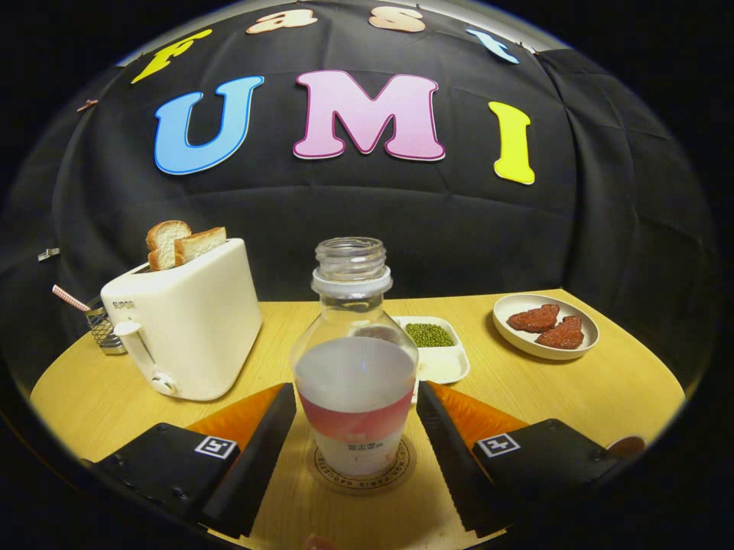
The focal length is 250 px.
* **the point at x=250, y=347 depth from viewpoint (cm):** 31
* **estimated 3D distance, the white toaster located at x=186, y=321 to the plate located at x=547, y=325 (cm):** 48
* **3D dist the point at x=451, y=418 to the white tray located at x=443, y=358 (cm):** 20
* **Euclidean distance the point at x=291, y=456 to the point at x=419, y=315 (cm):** 32
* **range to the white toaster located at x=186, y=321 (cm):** 18
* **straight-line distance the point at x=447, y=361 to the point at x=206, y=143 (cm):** 67
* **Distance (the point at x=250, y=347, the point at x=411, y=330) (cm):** 23
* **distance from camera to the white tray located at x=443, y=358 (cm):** 28
